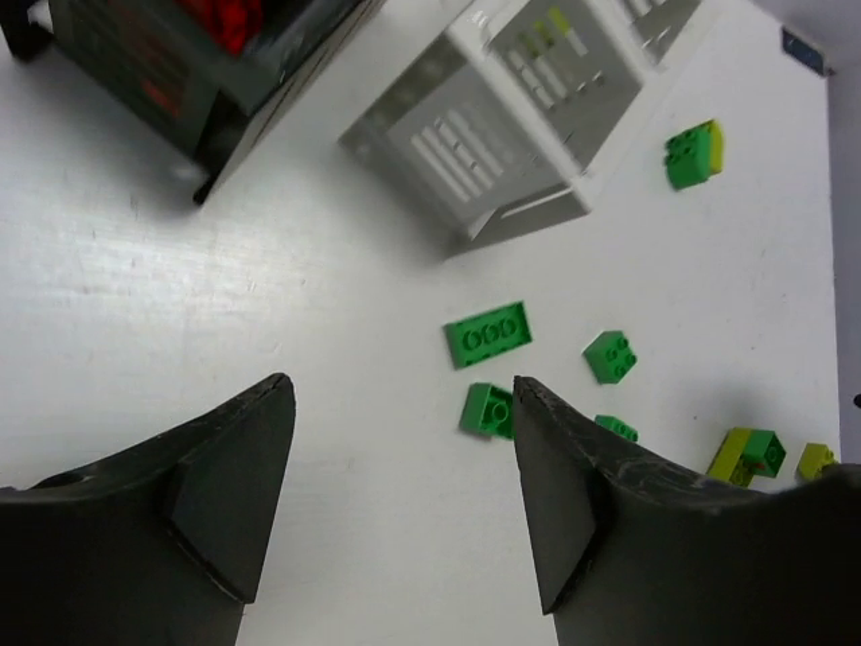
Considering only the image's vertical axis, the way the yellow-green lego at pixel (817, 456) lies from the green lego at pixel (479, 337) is down.
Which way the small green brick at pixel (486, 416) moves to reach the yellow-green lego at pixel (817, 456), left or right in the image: right.
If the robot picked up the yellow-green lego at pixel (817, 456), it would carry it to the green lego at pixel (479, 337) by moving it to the left in the frame.
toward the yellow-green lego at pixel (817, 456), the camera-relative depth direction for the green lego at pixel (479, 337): farther
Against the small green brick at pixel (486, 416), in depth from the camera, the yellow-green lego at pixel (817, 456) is farther.
